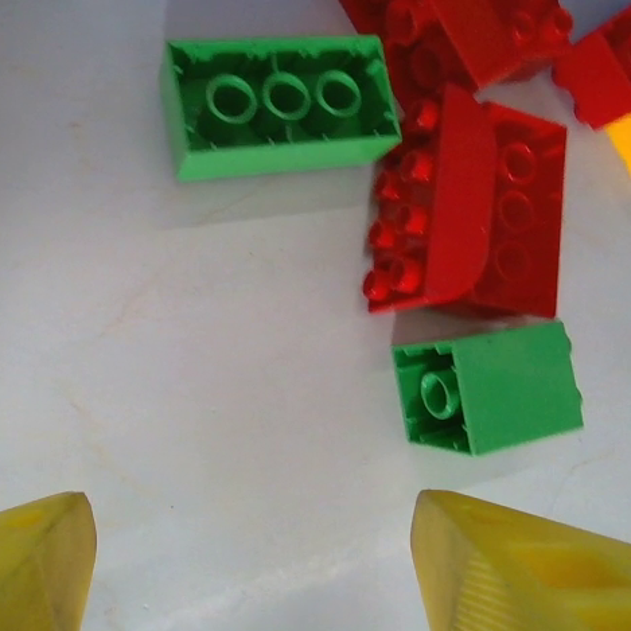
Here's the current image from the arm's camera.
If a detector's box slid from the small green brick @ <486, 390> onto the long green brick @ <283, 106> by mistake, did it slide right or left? left
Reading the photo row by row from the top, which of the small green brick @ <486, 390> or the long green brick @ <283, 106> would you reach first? the long green brick
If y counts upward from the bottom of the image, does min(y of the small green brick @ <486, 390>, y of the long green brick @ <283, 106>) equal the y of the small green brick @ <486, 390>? yes
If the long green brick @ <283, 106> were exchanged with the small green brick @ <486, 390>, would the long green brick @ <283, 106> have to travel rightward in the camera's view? yes
